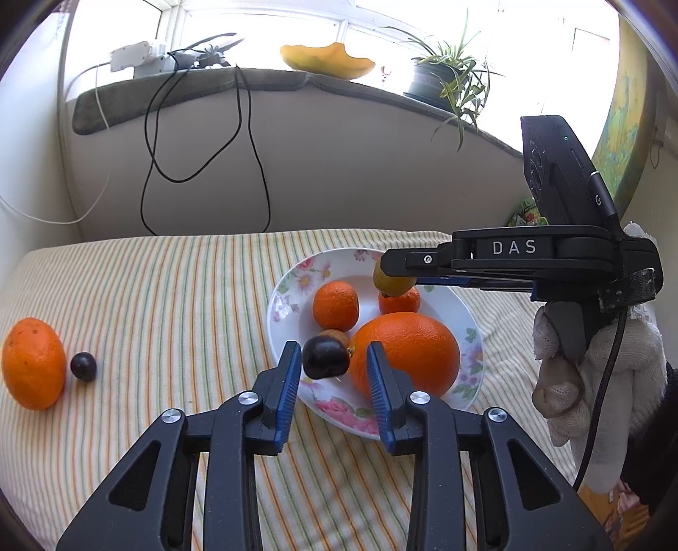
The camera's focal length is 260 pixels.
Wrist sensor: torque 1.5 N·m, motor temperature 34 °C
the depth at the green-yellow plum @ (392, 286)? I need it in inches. 7.1
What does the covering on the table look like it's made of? Striped fabric
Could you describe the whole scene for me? A table with a striped cloth stands near a bright window, with a flowered plate of round orange and dark fruit on it and two more pieces of fruit off to the left. Black gripper jaws come in from the bottom, and a gloved hand holds a black device on the right. Behind the table, cables hang from a ledge that also holds a yellow bowl and a potted plant.
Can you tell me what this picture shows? A black gripper reaches over a striped tablecloth toward a plate of fruit, while a gloved hand holds another device marked DAS on the right.
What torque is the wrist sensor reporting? 1.5 N·m
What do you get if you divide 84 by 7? Dividing 84 by 7 gives 12.
